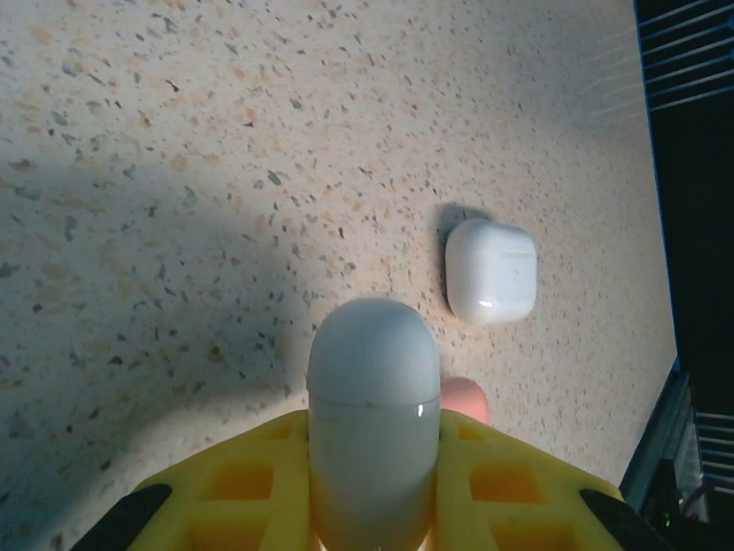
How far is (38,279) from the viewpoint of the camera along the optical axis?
3.40 inches

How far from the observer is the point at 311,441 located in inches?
2.67

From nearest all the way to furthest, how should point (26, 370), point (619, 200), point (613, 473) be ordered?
point (26, 370) → point (613, 473) → point (619, 200)

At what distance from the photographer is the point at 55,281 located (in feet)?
0.290

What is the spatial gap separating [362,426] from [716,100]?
69.1 centimetres

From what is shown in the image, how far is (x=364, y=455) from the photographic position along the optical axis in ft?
0.204

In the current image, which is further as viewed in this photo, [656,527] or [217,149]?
[656,527]

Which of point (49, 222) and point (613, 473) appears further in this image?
point (613, 473)

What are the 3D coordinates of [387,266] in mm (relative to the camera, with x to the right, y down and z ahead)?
(7, -3, 163)

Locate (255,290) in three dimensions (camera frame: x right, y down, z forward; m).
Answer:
(-0.030, 0.004, 0.122)

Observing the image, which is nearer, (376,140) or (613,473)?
(376,140)

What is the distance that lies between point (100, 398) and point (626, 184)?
477mm

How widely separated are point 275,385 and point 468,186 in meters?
0.134

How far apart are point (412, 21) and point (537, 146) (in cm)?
12.8

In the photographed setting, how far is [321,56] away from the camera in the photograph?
14.6cm

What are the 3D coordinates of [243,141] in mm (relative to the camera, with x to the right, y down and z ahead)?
(-34, -37, 122)

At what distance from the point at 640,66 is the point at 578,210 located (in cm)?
33.7

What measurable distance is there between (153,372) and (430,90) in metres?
0.157

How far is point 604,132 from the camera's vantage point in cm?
39.4

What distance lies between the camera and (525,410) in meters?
0.238

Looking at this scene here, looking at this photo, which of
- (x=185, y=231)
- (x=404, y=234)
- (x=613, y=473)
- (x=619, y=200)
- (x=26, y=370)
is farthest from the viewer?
(x=619, y=200)

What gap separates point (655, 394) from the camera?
1.516 feet

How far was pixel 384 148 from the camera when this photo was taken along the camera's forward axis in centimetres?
16.7
